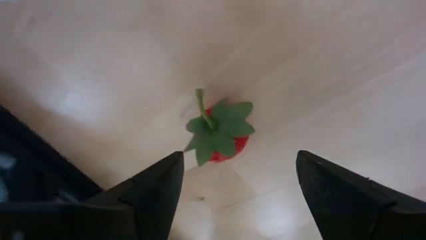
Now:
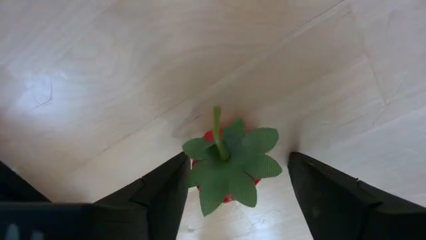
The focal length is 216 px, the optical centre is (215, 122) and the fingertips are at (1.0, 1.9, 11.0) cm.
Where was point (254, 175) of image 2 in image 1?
[235, 136]
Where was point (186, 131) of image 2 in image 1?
[191, 113]
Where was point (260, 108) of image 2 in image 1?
[246, 87]
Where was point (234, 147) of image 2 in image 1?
[220, 119]
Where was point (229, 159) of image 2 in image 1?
[217, 128]
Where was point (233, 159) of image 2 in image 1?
[220, 127]
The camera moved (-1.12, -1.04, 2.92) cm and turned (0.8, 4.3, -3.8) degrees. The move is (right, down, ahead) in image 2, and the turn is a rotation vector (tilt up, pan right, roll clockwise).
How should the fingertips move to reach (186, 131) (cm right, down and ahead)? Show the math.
Match in image 1: (191, 113)
Lens distortion: small
Corrected for the turn = (191, 113) rotated by (-0.8, -4.3, 3.8) degrees = (175, 114)
Parallax in y = 114 - 131 = -17 px
Pixels from centre = 114 - 122 = -8 px
Depth = (focal length * move down - pixels from centre * move ahead) / parallax = (216 * (-1.04) - (-8) * 2.92) / (-17) = (-224.64 - (-23.36)) / (-17) = -201.28 / (-17) = 11.8 cm
Right of the camera = (x - centre x) * depth / focal length = (186 - 215) * 11.8 / 216 = -1.6 cm
Down from the camera = (y - centre y) * depth / focal length = (131 - 122) * 11.8 / 216 = 0.5 cm
Offset = (right, down, depth) - fingertips = (-1.6, 0.5, 11.8) - (1.0, 1.9, 11.0) = (-2.6, -1.4, 0.8) cm
Would closing now pinch that exact spot? maybe
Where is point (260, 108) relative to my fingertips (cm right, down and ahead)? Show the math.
Match in image 1: (246, 87)
Lens distortion: small
Corrected for the turn = (246, 87) rotated by (-0.8, -4.3, 3.8) degrees = (232, 92)
Parallax in x = 232 - 260 = -28 px
Pixels from centre = 232 - 215 = 17 px
Depth = (focal length * move right - pixels from centre * move ahead) / parallax = (216 * (-1.12) - 17 * 2.92) / (-28) = (-241.92 - 49.64) / (-28) = -291.56 / (-28) = 10.4 cm
Right of the camera = (x - centre x) * depth / focal length = (260 - 215) * 10.4 / 216 = 2.2 cm
Down from the camera = (y - centre y) * depth / focal length = (108 - 122) * 10.4 / 216 = -0.7 cm
Offset = (right, down, depth) - fingertips = (2.2, -0.7, 10.4) - (1.0, 1.9, 11.0) = (1.2, -2.6, -0.6) cm
Would closing now pinch that exact spot? no
